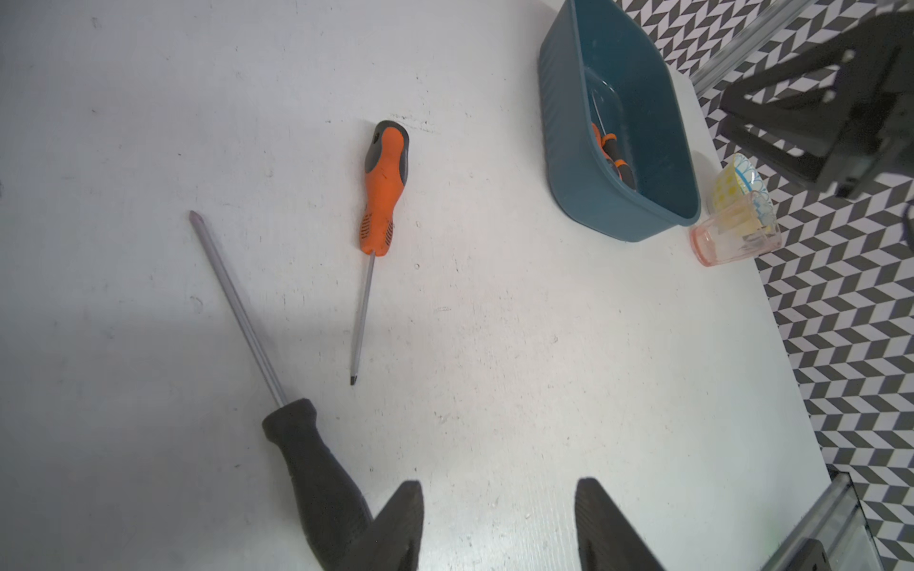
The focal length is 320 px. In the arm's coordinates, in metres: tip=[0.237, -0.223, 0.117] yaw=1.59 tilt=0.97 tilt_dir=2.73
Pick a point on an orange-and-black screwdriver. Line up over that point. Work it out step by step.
Orange-and-black screwdriver: at (383, 198)
Spot straight below the gripper: (383, 460)
Error right in the picture ≈ -0.020 m
Error up in the picture ≈ 0.137 m
Picture right, in the arm's axes = (cos(yaw), sin(yaw)) = (cos(1.59), sin(1.59)) = (-0.019, 1.000)
Picture up, in the arm's axes = (-sin(yaw), cos(yaw)) = (-1.000, -0.019)
Move = error right · picture right + error up · picture up = -0.020 · (-0.019, 1.000) + 0.137 · (-1.000, -0.019) = (-0.137, -0.023) m
New position = tip + move = (0.237, -0.223) + (-0.137, -0.023) = (0.100, -0.246) m
Length of the move = √((-0.137)² + (-0.023)²) = 0.139 m
Lined up before moving (within 0.02 m)? 0.139 ≥ 0.02, so no
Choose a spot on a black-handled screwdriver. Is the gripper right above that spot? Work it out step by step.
Black-handled screwdriver: at (312, 470)
Spot straight below the gripper: (383, 460)
Error right in the picture ≈ -0.036 m
Error up in the picture ≈ -0.001 m
Picture right, in the arm's axes = (cos(yaw), sin(yaw)) = (cos(1.59), sin(1.59)) = (-0.019, 1.000)
Picture up, in the arm's axes = (-sin(yaw), cos(yaw)) = (-1.000, -0.019)
Move = error right · picture right + error up · picture up = -0.036 · (-0.019, 1.000) + (-0.001) · (-1.000, -0.019) = (0.002, -0.036) m
New position = tip + move = (0.237, -0.223) + (0.002, -0.036) = (0.239, -0.259) m
Length of the move = √(0.002² + (-0.036)²) = 0.036 m
Lined up (within 0.02 m)? 0.036 ≥ 0.02, so no
